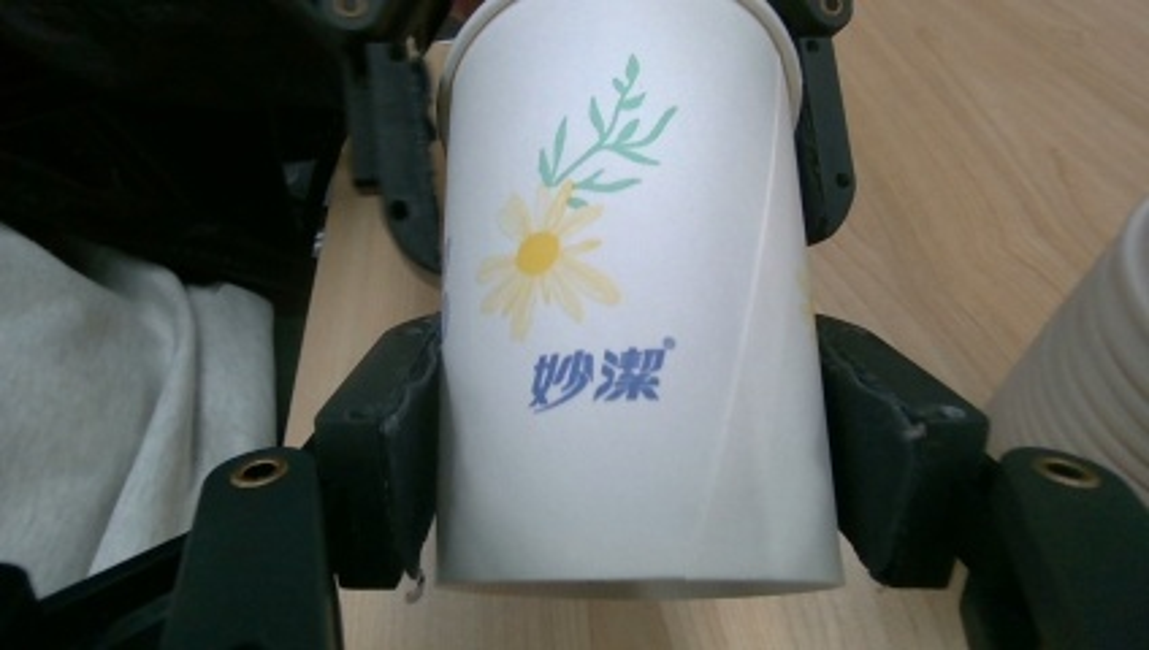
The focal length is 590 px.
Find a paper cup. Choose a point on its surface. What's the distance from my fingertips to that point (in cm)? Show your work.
Where the fingertips would meet: at (620, 359), depth ≈ 11.2 cm
Paper cup: at (635, 467), depth ≈ 6.6 cm
Ahead = object depth − fingertip depth = 6.6 − 11.2 = -4.6 cm
Right of the fingertips ≈ -0.2 cm
Down from the fingertips ≈ 0.9 cm
Total distance = √(ahead² + right² + down²) = √((-4.6)² + (-0.2)² + 0.9²) = 4.7 cm
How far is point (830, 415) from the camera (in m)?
0.08
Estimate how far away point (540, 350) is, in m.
0.07
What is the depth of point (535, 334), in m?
0.07
